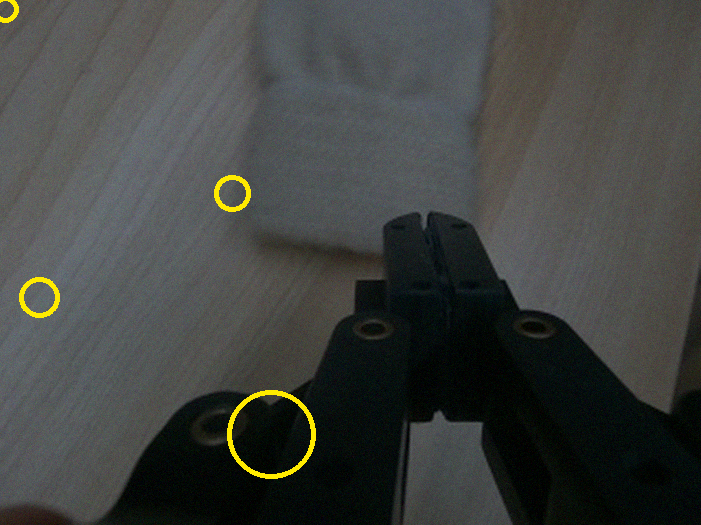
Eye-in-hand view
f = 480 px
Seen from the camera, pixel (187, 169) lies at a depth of 15.9 centimeters.
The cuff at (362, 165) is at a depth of 16.7 centimeters.
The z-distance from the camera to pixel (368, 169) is 16.6 centimeters.
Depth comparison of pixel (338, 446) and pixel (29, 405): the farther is pixel (29, 405).
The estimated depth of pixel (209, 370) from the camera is 14.0 centimeters.
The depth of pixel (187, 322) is 14.4 centimeters.
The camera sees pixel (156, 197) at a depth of 15.5 centimeters.
